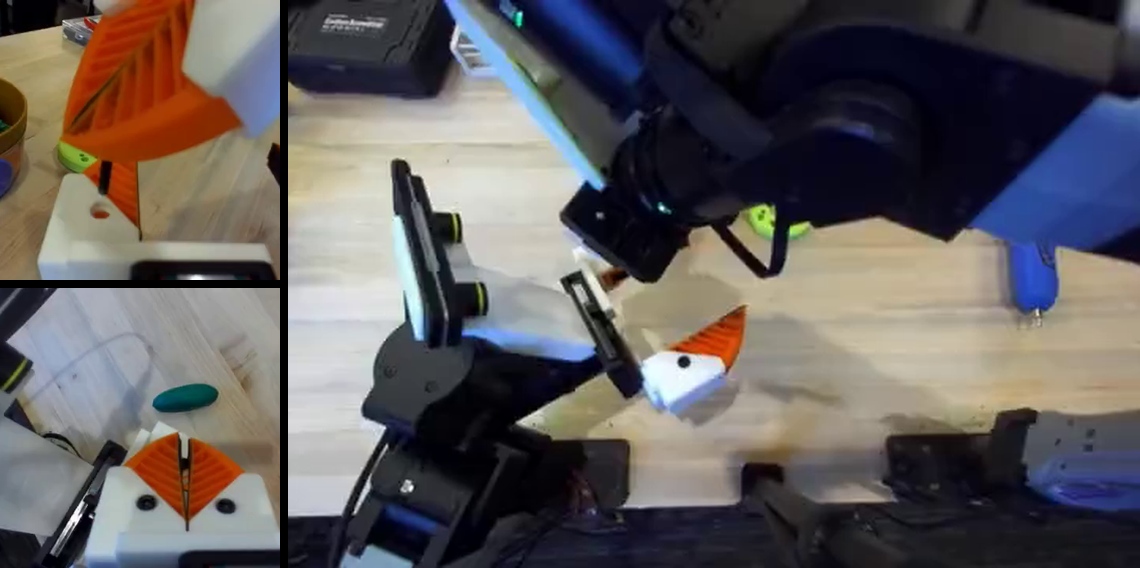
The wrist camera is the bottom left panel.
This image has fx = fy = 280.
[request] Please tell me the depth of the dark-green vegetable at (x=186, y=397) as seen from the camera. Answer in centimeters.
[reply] around 38 cm
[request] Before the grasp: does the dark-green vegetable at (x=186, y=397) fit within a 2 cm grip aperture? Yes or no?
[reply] no
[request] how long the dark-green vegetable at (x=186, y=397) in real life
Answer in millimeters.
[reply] around 89 mm
